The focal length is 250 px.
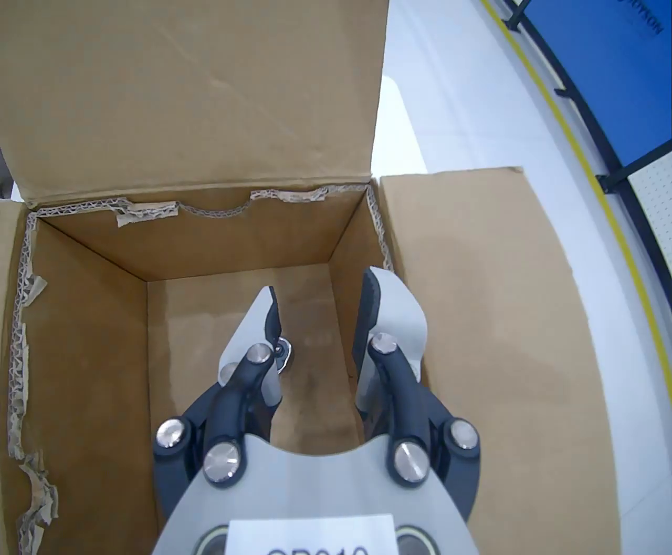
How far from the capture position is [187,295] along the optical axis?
0.286 metres

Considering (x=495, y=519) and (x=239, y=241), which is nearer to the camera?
(x=495, y=519)

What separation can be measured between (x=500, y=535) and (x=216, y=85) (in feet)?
0.973

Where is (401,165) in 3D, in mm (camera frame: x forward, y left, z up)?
(404, -116, 185)

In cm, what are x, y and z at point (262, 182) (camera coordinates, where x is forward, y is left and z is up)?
(17.0, 4.5, 6.6)

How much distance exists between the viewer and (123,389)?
21.4 centimetres

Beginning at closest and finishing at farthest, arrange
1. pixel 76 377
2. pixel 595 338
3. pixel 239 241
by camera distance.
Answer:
pixel 76 377 → pixel 239 241 → pixel 595 338

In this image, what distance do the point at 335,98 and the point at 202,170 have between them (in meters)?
0.094

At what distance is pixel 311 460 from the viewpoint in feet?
0.195

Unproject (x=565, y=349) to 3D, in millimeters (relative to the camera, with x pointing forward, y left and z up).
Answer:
(161, -157, -46)

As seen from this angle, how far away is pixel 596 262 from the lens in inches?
50.16

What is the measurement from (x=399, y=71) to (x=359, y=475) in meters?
1.850

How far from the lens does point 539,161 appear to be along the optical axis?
138.4 centimetres

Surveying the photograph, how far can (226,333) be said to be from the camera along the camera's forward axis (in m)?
0.285

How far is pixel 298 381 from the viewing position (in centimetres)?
28.5

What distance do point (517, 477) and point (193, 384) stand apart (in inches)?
11.11

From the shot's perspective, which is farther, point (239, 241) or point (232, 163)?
point (239, 241)

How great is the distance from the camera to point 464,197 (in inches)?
7.53

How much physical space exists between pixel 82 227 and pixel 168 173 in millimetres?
83

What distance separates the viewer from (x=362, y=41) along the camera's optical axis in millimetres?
138

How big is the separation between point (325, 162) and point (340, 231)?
0.283 ft

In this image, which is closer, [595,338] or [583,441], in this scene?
[583,441]

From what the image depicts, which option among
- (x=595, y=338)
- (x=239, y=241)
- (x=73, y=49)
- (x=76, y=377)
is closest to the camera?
(x=73, y=49)
